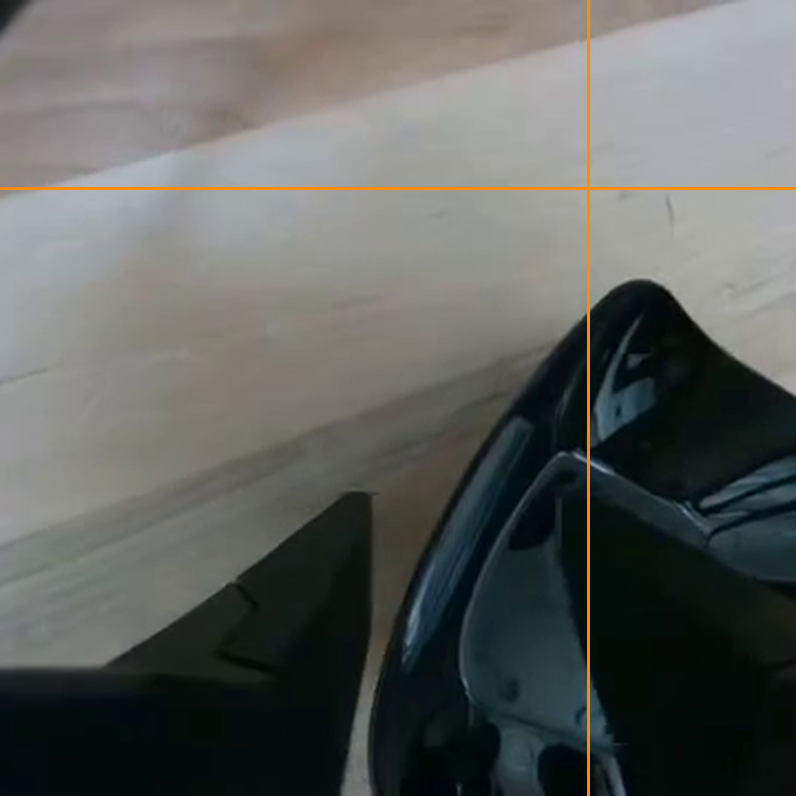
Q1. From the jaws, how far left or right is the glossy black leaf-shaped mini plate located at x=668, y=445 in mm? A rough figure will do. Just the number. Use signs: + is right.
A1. 26

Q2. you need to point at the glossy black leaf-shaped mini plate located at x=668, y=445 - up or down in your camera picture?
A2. up

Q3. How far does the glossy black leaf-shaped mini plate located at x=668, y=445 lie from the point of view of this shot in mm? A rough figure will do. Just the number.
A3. 98

